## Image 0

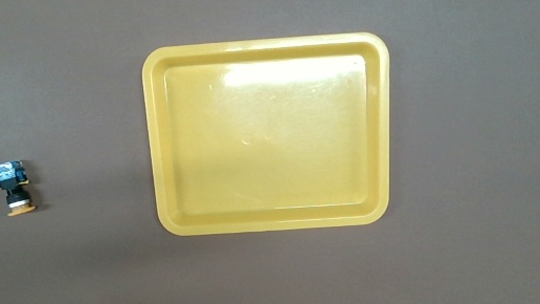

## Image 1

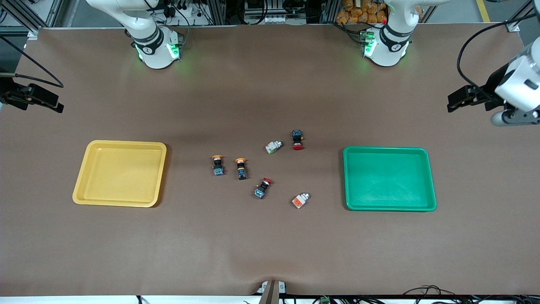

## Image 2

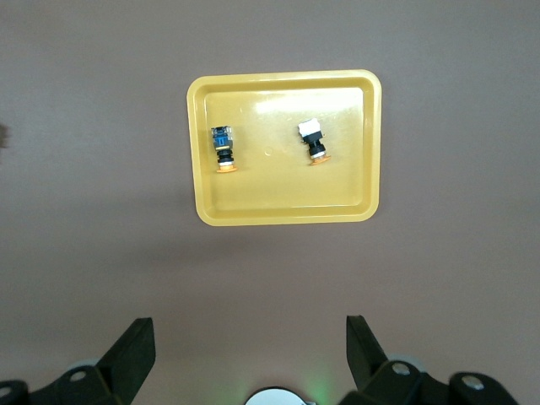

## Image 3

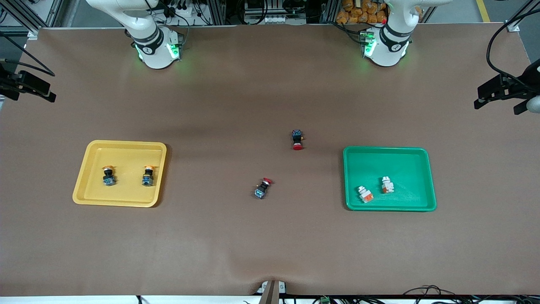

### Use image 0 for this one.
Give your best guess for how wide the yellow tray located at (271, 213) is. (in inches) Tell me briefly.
Approximately 13.1 inches.

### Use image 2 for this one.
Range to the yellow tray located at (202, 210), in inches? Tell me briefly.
Close to 23.6 inches.

